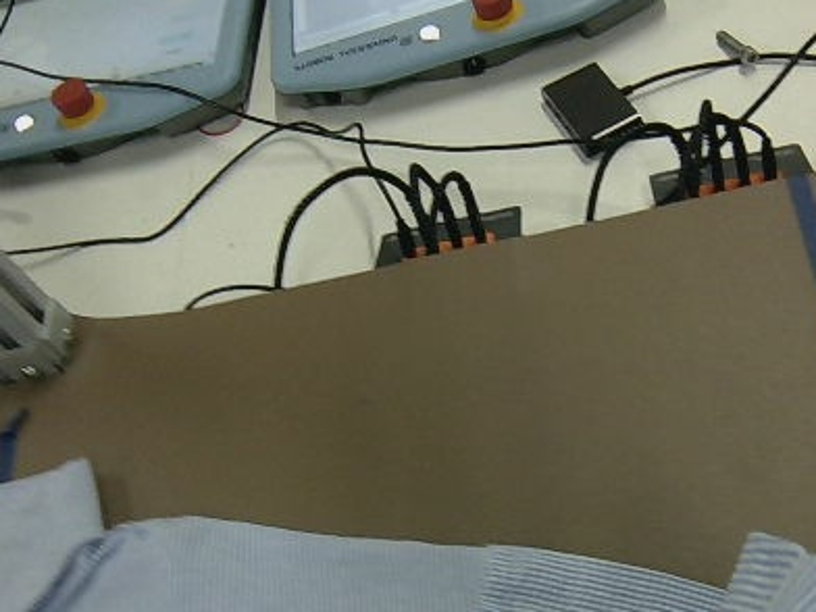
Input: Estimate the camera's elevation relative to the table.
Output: 347 mm.
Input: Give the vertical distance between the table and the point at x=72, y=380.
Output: 0 mm.
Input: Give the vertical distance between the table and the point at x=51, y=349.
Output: 19 mm.
